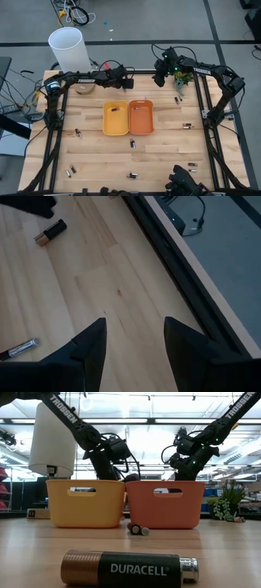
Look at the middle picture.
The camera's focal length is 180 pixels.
Input: Distance between the silvery battery at (18, 350) and pixel (103, 221) please
[A] 10.0 centimeters
[B] 20.2 centimeters
Output: B
Input: what is distance of the silvery battery at (18, 350) to the camera
[A] 28.2 centimeters
[B] 18.8 centimeters
[C] 12.5 centimeters
[D] 8.3 centimeters
Output: B
Input: How far from the camera would you say pixel (136, 360) is?
[A] 8.9 centimeters
[B] 40.1 centimeters
[C] 18.8 centimeters
Output: C
Input: Pixel (103, 221) is how far from the camera?
[A] 25.5 centimeters
[B] 17.7 centimeters
[C] 8.5 centimeters
[D] 12.3 centimeters
Output: A
